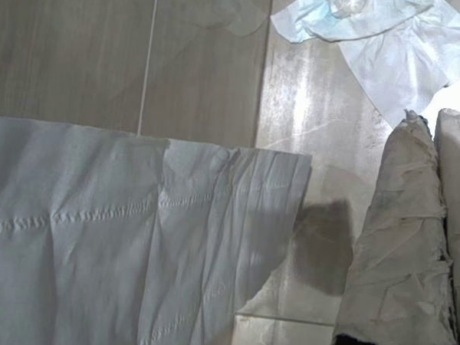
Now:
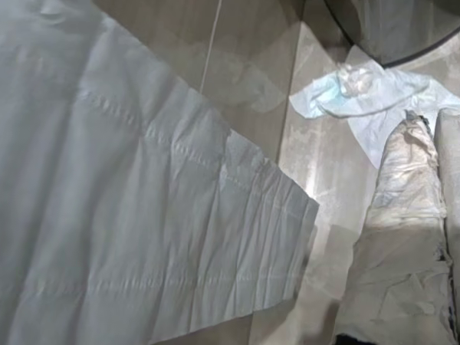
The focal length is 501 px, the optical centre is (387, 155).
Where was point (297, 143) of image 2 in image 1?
[282, 72]
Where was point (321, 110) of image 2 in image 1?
[309, 33]
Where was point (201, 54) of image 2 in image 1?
out of view
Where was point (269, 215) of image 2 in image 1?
[237, 204]
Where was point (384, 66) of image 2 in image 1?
out of view
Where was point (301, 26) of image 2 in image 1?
out of view
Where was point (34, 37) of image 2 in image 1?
out of view
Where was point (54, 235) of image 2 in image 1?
out of view
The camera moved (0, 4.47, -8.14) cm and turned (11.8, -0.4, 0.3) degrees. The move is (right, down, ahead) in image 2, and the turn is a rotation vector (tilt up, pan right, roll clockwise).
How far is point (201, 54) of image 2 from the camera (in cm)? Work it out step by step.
Same point in image 1: out of view, so can't triangulate
Estimated depth: about 44.4 cm
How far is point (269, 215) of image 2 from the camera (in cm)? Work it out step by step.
Same point in image 1: (237, 204)
Lens distortion: small
Corrected for the turn = (237, 204) rotated by (-11.8, 0.4, -0.3) degrees = (235, 312)
Shift in y = 312 - 215 = 97 px
Pixels from centre = 312 - 155 = 157 px
Depth = (focal length * move down - pixels from centre * move ahead) / shift = (501 * 4.47 - 157 * (-8.14)) / 97 = (2239.47 - (-1277.98)) / 97 = 3517.45 / 97 = 36.3 cm
